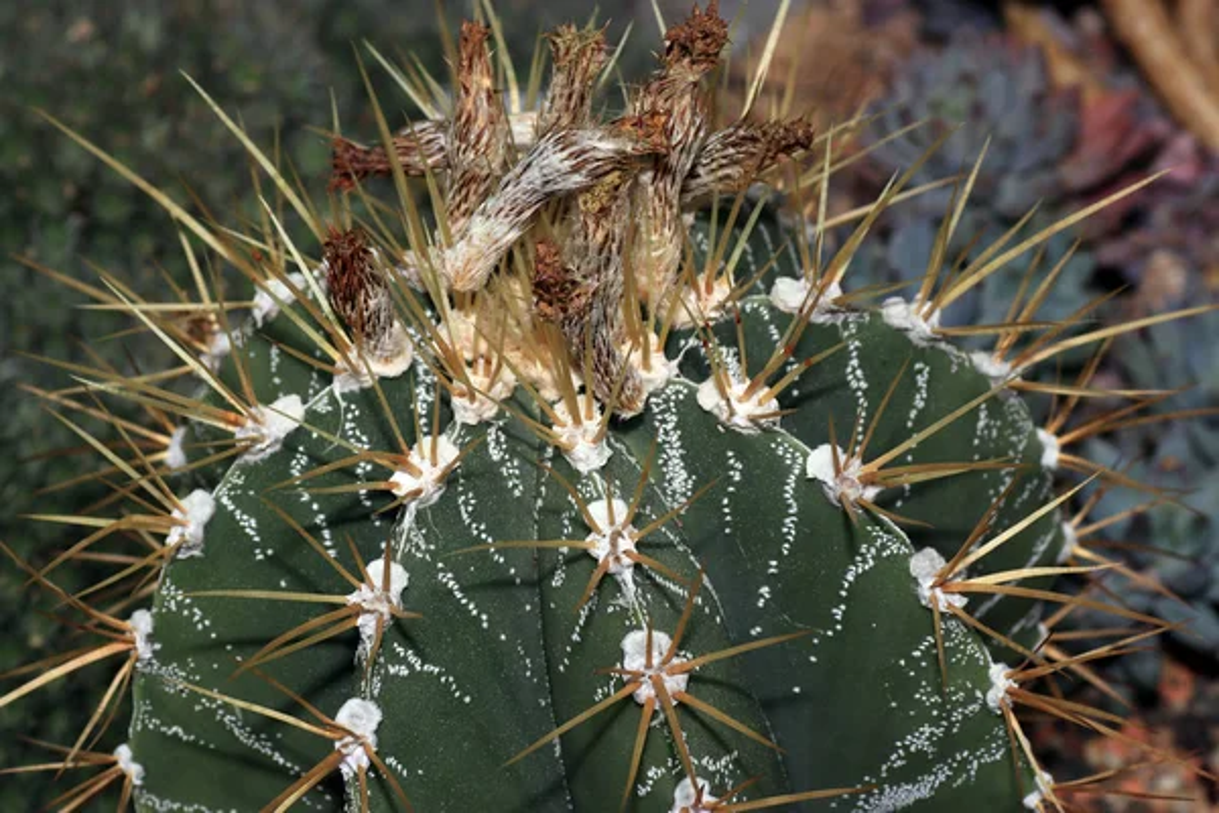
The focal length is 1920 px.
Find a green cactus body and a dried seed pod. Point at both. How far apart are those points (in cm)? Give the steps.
Green cactus body: pixel (553, 641), depth ~ 29.2 cm
Dried seed pod: pixel (541, 188), depth ~ 28.3 cm
Difference across the image ~ 6.8 cm
Depth difference = 29.2 - 28.3 = 0.9 cm
Total distance = sqrt(difference across the image**2 + depth difference**2) = sqrt(6.8**2 + 0.9**2) = 6.9 cm
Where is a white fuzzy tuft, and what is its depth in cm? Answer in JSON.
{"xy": [614, 541], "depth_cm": 28.2}
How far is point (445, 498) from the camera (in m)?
0.294
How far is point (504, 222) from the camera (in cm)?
28.9
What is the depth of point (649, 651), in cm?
28.0
